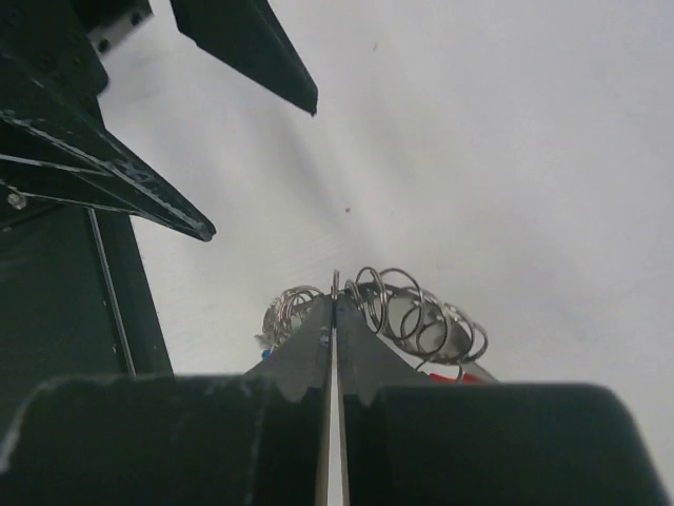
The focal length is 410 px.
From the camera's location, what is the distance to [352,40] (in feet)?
1.321

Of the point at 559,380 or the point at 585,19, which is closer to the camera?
the point at 559,380

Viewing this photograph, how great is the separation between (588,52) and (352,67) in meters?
0.225

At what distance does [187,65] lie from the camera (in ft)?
1.325

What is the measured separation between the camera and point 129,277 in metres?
0.344

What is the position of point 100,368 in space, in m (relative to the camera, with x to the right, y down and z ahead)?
(-0.187, 0.086, 0.321)

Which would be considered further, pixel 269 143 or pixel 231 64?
pixel 269 143

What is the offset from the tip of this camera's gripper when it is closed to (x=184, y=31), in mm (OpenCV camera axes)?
(-69, -122, 37)

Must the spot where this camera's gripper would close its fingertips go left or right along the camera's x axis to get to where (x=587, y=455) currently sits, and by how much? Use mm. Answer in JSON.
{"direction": "right", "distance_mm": 20}

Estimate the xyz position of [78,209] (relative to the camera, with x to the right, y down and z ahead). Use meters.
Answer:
(-0.231, -0.044, 0.362)

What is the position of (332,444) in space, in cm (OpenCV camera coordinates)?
(-0.4, 13.4, 29.7)

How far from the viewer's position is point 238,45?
17.6cm

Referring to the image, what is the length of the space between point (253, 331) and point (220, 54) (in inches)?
8.07

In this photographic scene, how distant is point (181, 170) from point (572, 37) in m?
0.392

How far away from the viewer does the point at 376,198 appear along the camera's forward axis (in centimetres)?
35.2

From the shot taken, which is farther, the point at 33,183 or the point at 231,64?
the point at 231,64

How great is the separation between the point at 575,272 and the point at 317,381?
12.39 inches

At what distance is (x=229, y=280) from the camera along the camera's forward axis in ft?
1.107

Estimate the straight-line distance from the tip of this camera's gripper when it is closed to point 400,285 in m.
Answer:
0.187

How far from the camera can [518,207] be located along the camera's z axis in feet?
1.129

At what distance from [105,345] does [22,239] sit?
0.126m

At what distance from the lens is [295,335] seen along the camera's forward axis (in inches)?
4.11

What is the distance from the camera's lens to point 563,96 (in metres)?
0.374

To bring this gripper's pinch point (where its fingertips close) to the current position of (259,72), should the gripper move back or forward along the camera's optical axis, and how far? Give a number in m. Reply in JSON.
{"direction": "forward", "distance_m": 0.032}

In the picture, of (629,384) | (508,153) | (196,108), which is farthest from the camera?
(196,108)

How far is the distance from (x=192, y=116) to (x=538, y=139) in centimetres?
31.8

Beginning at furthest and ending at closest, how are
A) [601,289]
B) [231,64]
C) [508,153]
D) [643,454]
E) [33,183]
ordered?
1. [508,153]
2. [601,289]
3. [231,64]
4. [33,183]
5. [643,454]
